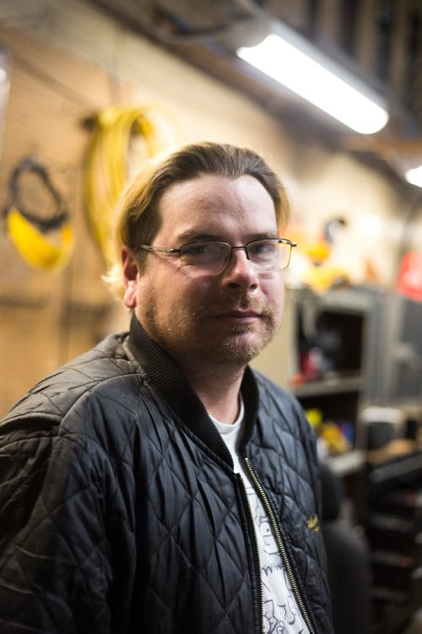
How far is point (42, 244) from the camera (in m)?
2.508
